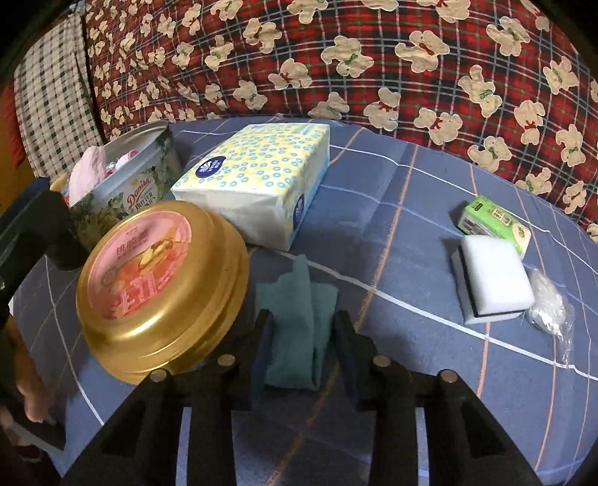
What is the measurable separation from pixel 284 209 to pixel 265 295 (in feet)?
0.175

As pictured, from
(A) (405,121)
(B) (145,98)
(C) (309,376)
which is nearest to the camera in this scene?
(C) (309,376)

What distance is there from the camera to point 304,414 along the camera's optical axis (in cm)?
9.6

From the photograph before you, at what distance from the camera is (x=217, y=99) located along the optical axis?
38.3cm

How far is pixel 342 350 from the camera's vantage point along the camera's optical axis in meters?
0.094

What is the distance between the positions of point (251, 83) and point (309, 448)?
1.594 ft

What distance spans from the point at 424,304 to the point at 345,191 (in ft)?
0.421

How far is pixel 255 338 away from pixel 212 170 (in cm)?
12.2

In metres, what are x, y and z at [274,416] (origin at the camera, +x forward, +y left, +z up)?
(0.095, 0.014, -0.080)

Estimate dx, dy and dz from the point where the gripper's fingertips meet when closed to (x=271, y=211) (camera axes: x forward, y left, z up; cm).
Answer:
(0.7, 2.0, 6.4)

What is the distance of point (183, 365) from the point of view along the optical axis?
3.25 inches

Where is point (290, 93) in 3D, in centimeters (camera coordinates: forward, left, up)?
(32.2, 1.9, 28.2)

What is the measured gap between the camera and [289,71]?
28.4 cm

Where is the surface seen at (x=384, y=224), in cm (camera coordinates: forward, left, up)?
(17.9, -6.8, 2.8)

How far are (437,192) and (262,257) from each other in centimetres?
19.5

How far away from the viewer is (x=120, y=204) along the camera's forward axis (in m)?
0.170

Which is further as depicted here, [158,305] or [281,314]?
[281,314]

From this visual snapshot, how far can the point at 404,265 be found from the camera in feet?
0.496

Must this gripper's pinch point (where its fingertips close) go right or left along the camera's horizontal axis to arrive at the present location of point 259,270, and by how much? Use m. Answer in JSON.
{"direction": "left", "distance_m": 0.030}

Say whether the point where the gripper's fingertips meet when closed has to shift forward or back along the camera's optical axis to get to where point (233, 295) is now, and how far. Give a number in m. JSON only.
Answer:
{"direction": "back", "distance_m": 0.027}

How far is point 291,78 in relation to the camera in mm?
294

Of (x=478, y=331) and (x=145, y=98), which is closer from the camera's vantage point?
(x=478, y=331)

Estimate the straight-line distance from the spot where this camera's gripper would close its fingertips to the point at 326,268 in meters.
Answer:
0.041

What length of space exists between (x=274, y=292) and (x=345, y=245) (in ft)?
0.210

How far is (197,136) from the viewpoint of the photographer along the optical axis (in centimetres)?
35.9

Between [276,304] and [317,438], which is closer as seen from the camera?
[317,438]

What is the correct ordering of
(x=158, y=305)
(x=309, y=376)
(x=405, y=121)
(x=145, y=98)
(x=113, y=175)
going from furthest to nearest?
(x=145, y=98) > (x=405, y=121) > (x=113, y=175) > (x=309, y=376) > (x=158, y=305)
